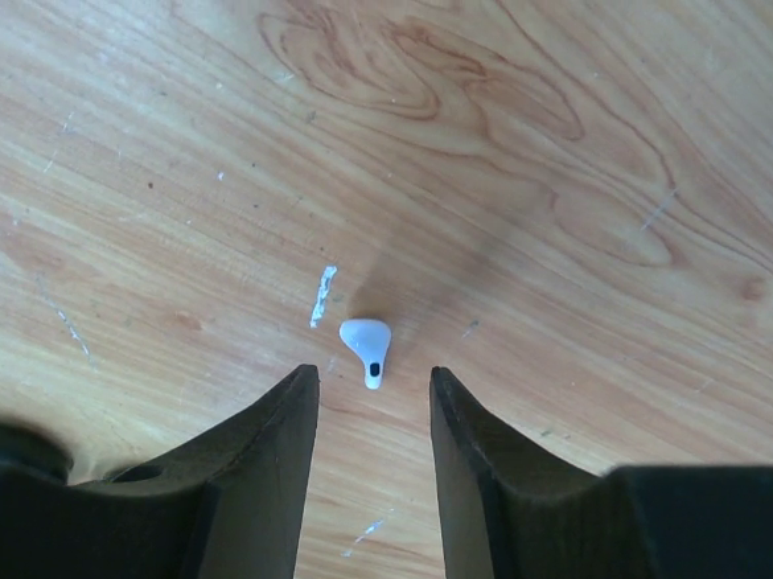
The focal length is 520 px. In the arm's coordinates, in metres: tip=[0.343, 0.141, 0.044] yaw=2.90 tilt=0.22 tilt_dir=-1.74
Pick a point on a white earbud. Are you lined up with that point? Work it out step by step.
White earbud: pixel (365, 336)
Where the gripper would land: (376, 328)
Error right in the picture ≈ -0.003 m
Error up in the picture ≈ -0.003 m
Picture right, in the arm's axes = (cos(yaw), sin(yaw)) = (cos(2.90), sin(2.90)) = (-0.971, 0.239)
Picture up, in the arm's axes = (-sin(yaw), cos(yaw)) = (-0.239, -0.971)
Move = error right · picture right + error up · picture up = -0.003 · (-0.971, 0.239) + (-0.003) · (-0.239, -0.971) = (0.004, 0.002) m
Goal = tip + move = (0.343, 0.141) + (0.004, 0.002) = (0.347, 0.143) m
Distance to move = √(0.004² + 0.002²) = 0.004 m
Lined up (within 0.02 m)? 0.004 < 0.02, so yes
